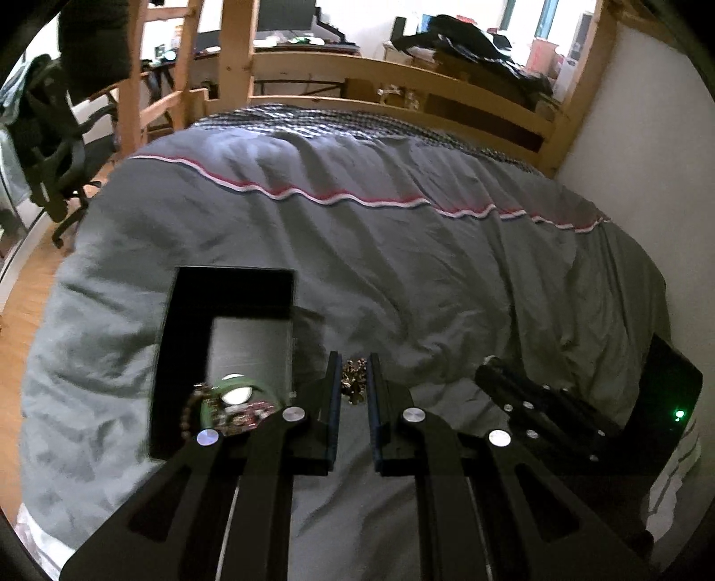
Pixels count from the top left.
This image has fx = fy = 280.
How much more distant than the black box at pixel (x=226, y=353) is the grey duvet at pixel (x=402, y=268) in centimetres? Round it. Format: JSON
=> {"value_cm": 8}
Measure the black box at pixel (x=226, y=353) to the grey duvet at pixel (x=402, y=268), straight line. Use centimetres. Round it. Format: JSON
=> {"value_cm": 22}
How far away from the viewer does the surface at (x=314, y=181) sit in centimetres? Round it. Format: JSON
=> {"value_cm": 39}
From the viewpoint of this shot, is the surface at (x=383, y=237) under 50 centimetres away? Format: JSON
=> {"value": true}
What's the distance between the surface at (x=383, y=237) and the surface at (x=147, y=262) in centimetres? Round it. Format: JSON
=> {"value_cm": 28}
